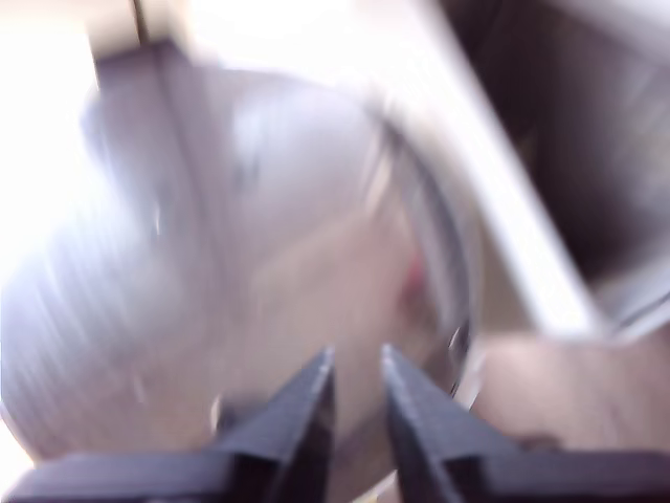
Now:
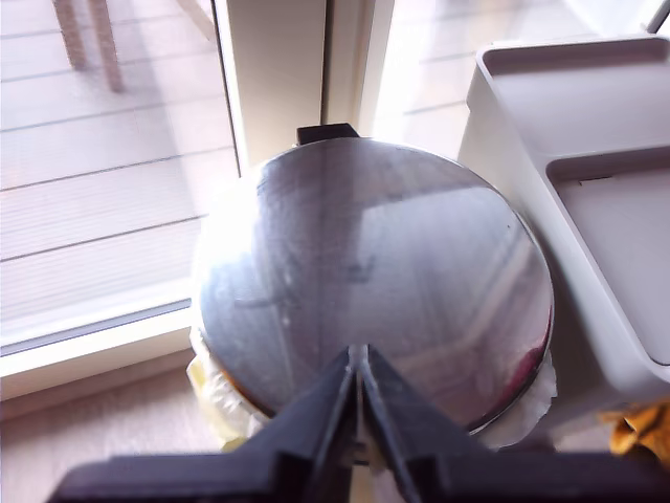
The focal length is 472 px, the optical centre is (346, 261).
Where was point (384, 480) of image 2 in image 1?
on the gripper
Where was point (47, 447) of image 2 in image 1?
out of view
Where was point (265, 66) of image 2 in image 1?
out of view
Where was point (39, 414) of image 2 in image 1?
out of view
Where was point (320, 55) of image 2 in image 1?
out of view
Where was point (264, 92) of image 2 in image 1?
out of view
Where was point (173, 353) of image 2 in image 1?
hidden
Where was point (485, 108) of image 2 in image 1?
out of view
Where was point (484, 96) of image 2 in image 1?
out of view
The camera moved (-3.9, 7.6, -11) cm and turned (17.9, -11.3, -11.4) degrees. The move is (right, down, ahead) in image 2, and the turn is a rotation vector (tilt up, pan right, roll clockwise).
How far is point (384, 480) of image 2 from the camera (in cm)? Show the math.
Match in image 1: it moves with the camera, so can't triangulate
Depth by eye ≈ 9.7 cm
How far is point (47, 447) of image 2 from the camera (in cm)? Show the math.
Match in image 1: out of view, so can't triangulate
Depth by eye ≈ 92.1 cm
